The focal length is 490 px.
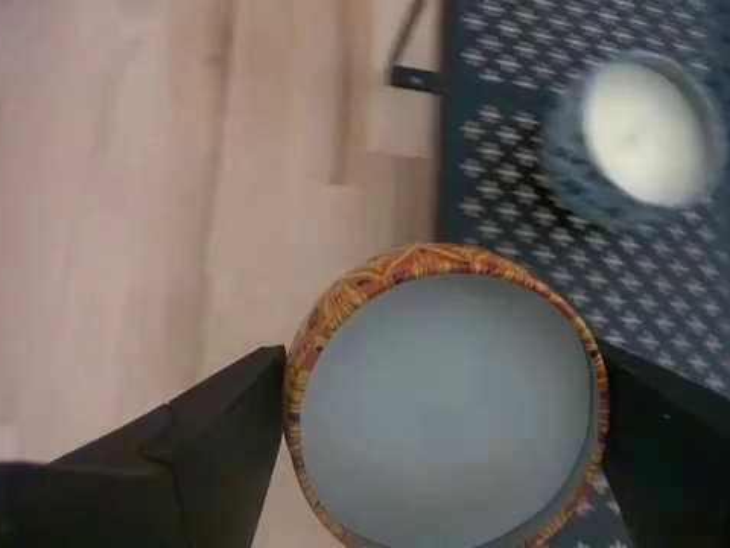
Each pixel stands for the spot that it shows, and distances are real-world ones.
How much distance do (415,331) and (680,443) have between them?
0.046 metres

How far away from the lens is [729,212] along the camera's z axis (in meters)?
0.214

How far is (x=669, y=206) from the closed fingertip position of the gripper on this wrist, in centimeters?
11.7

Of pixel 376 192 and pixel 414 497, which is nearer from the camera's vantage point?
pixel 414 497

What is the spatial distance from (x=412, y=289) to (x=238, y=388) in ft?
0.114

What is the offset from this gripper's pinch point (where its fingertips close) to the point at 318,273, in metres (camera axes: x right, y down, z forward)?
(-0.044, -0.020, 0.209)

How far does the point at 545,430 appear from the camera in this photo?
3.77 inches

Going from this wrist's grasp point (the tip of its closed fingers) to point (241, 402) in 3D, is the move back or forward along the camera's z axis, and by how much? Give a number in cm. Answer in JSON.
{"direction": "back", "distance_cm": 3.3}

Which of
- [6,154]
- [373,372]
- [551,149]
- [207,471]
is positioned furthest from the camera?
[6,154]

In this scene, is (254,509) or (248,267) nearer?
(254,509)

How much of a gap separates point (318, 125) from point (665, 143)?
0.216m

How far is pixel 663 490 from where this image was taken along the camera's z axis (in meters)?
0.075

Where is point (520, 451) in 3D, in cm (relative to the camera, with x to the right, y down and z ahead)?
(3.1, 3.5, 9.6)

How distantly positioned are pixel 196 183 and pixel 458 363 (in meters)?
0.262

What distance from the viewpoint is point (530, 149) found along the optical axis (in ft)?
0.659

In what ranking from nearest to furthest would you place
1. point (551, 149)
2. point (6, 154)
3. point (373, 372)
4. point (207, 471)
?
point (207, 471)
point (373, 372)
point (551, 149)
point (6, 154)

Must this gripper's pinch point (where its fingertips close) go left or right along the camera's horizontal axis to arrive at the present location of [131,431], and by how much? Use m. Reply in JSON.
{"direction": "left", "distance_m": 0.045}

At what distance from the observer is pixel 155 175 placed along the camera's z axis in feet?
1.016

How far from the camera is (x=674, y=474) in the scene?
0.237 ft

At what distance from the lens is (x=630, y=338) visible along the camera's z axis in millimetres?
197

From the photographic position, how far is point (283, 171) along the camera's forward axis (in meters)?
0.323

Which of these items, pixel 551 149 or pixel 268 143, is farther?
pixel 268 143

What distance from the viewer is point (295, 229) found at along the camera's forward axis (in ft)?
1.046

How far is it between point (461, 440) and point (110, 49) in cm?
33.3

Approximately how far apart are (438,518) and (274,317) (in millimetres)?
225

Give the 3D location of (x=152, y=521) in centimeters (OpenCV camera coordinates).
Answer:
(-2.3, 2.6, 5.3)

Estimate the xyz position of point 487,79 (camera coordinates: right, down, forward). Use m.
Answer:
(0.051, -0.080, 0.202)
